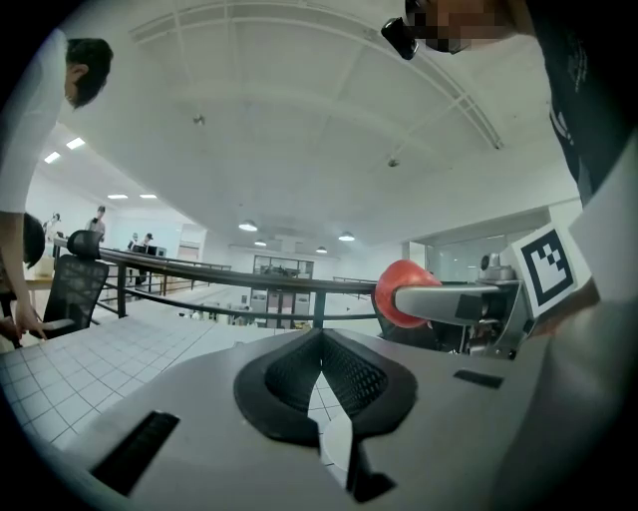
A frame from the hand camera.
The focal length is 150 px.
- Which sits further from the lens, the point at (429, 268) or the point at (318, 149)?
- the point at (429, 268)
- quick check: the point at (446, 215) or the point at (411, 190) closer to cam?
- the point at (446, 215)
- The point at (446, 215) to the point at (429, 268), how far in meters? Roughly is fine.
- 2.3 metres
- Looking at this photo, what's the depth of the point at (237, 171) in meters? Roughly is fine.
- 3.3 metres
- Where along the depth axis is the point at (404, 200), counting from the camera in meters? Roughly is fine.
- 3.7 metres
- Under 8.1 metres from the camera, the point at (278, 202)?
- yep
- Tell me how far it is between the point at (318, 149) and the point at (411, 190). Report lengths in meters. Roughly is fine.
- 2.6 metres
